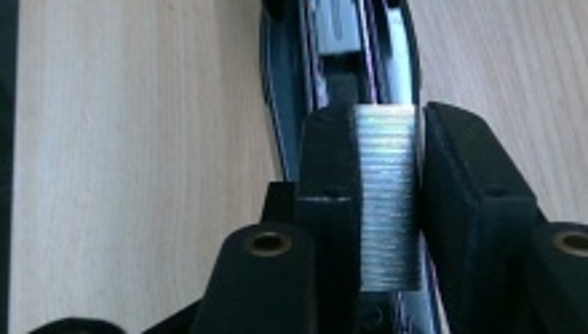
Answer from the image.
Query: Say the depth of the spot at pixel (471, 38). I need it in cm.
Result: Approximately 20.2 centimeters.
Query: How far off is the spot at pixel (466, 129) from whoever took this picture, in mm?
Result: It's 91 millimeters away.
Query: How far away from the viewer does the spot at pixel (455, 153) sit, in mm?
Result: 84 millimeters.
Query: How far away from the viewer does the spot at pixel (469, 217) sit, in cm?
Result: Looks like 7.4 centimeters.
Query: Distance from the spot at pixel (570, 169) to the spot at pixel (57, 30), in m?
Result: About 0.190 meters apart.
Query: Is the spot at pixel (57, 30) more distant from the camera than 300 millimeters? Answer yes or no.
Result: no
